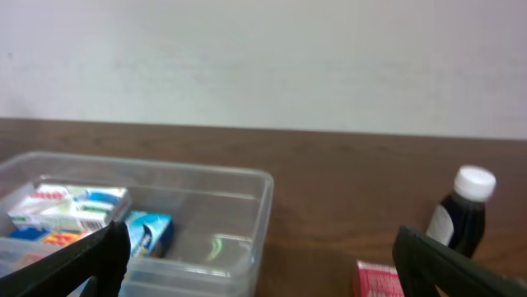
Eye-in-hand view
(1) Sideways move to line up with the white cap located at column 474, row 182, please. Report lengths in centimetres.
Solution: Close to 20.2 cm to the right.
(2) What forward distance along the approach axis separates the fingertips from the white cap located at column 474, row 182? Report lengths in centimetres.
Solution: 14.4 cm ahead.
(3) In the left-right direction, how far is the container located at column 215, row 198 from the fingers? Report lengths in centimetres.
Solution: Approximately 5.4 cm to the left.
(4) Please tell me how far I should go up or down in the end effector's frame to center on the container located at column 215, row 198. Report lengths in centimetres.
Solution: It's 11.0 cm down.
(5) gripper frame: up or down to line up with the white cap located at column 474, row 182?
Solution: Go down.
